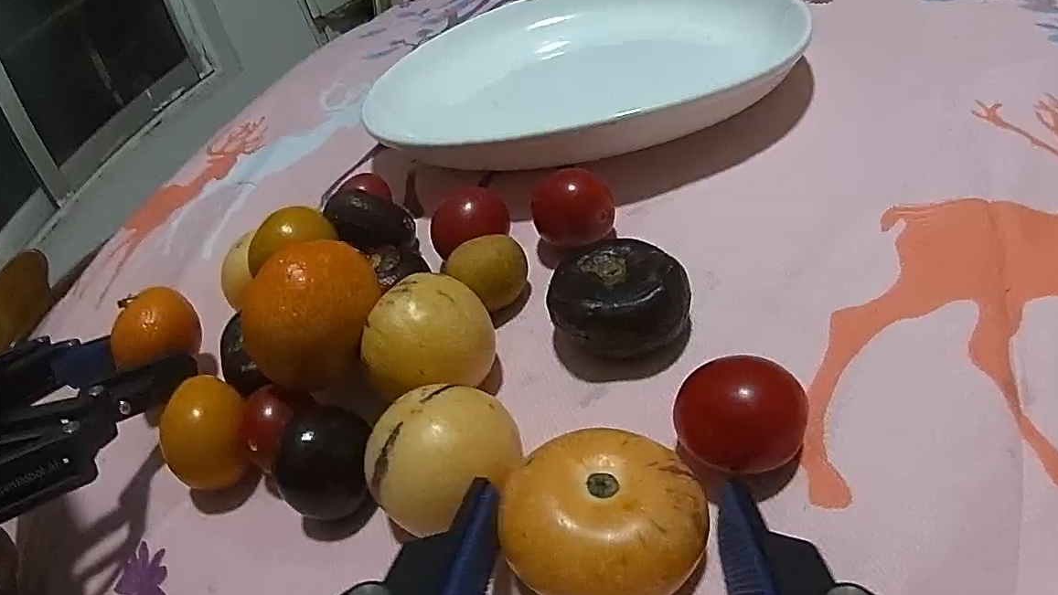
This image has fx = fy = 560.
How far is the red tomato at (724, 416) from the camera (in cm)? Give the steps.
True span ≈ 3.1 cm
Edge pixels: (673, 416), (807, 416)
Apparent span = 807 − 673 = 134 px
Distance = focal length × true span / apparent span = 560 × 3.1 / 134 = 13.0 cm
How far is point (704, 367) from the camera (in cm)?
13.2
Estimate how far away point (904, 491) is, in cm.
12.0
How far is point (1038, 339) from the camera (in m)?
0.137
